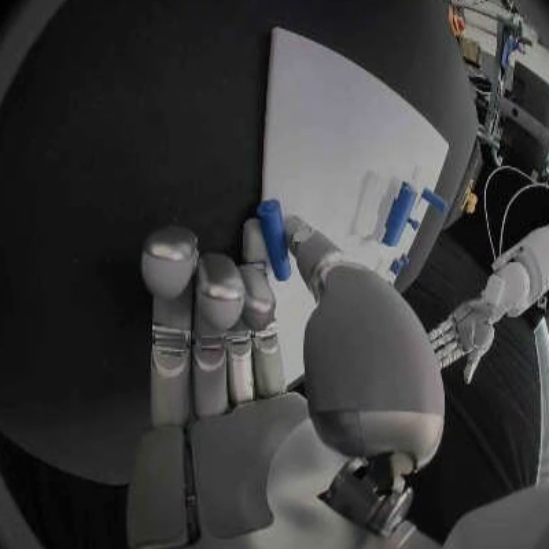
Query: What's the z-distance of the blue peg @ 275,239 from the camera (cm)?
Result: 13 centimetres.
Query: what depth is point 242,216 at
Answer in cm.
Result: 13 centimetres.
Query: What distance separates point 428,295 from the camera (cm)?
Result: 136 centimetres.
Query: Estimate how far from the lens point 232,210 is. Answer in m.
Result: 0.12 metres.
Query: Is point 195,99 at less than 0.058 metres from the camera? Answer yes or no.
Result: No.
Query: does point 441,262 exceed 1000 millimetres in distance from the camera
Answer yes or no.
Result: Yes.
